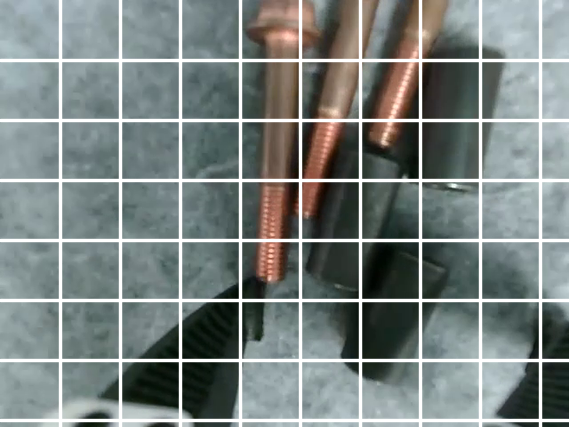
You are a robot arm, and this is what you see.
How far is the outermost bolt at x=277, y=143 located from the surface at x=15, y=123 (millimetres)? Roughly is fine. approximately 77 millimetres
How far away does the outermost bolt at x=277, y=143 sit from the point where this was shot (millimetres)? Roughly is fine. approximately 103 millimetres
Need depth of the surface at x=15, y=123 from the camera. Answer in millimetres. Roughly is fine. approximately 115 millimetres
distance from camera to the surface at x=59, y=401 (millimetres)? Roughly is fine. approximately 120 millimetres
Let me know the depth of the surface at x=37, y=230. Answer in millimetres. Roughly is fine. approximately 117 millimetres
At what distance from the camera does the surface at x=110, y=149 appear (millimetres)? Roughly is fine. approximately 114 millimetres
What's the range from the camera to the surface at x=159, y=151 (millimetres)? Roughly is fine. approximately 113 millimetres
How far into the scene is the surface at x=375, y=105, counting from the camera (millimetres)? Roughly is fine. approximately 104 millimetres
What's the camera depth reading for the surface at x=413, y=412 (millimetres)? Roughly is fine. approximately 111 millimetres
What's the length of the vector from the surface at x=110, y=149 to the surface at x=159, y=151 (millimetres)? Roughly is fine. approximately 14 millimetres
